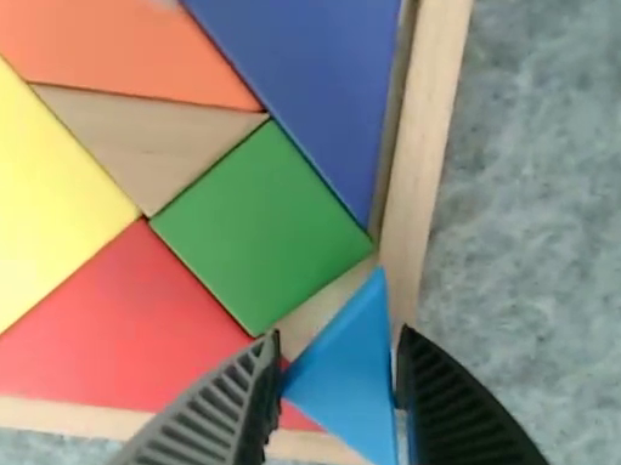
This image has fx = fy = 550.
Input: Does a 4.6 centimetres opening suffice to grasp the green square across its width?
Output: Yes.
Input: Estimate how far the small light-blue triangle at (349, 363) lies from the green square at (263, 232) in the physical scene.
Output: 3.4 centimetres.
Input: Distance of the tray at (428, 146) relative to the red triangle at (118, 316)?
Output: 8.0 centimetres.
